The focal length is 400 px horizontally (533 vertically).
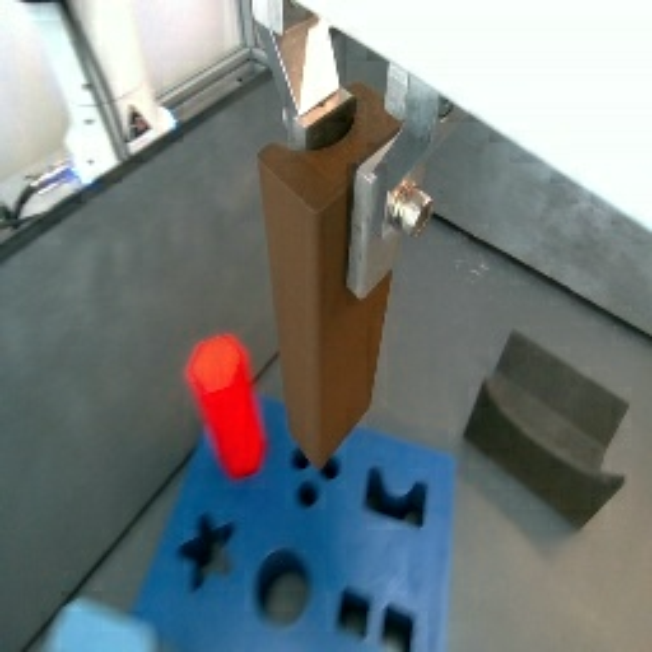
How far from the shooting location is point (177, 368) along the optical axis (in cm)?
41.0

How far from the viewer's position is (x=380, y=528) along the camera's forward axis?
0.33 meters

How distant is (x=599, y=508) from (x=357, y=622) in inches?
8.70

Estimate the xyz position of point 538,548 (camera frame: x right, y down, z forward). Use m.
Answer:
(0.202, 0.151, 0.361)

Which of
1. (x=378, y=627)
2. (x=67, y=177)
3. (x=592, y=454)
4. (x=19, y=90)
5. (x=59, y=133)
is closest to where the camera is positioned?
(x=378, y=627)

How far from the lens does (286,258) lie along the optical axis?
0.14 m

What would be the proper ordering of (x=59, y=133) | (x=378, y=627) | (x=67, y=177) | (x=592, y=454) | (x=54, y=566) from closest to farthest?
(x=378, y=627), (x=54, y=566), (x=592, y=454), (x=67, y=177), (x=59, y=133)

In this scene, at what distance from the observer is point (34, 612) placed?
13.20 inches

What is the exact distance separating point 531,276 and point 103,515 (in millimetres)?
547

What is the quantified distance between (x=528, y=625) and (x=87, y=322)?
437 millimetres

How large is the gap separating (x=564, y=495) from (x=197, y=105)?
2.949 ft

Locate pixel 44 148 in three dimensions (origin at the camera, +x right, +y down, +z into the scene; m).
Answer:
(-0.560, -0.277, 0.808)

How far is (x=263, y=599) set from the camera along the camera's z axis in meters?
0.33

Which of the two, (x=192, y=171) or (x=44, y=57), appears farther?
(x=44, y=57)

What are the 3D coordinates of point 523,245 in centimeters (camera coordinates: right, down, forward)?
(27.6, -8.4, 53.3)

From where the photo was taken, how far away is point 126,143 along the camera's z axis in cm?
54.0

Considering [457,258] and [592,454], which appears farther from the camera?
[457,258]

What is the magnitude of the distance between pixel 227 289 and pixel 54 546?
0.24 m

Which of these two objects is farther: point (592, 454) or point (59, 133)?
point (59, 133)

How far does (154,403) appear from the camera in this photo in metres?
0.40

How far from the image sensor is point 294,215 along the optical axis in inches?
4.89

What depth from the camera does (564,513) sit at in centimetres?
37.2

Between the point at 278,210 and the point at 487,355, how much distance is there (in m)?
0.41
